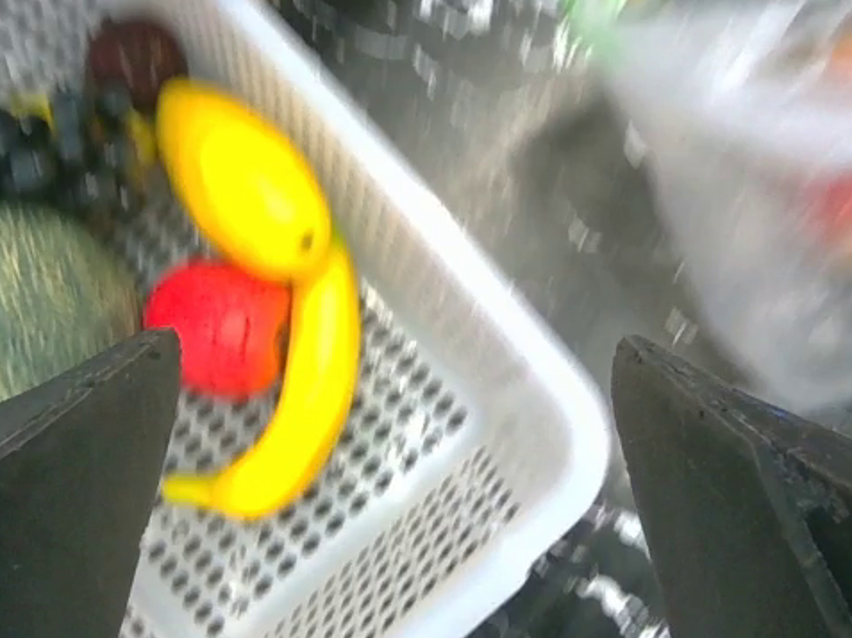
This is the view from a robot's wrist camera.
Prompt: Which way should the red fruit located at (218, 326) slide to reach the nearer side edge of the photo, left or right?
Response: Left

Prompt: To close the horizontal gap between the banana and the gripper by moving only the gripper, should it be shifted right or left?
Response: Left

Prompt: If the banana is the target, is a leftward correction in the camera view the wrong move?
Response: No

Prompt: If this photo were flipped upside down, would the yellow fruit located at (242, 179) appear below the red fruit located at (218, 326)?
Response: Yes

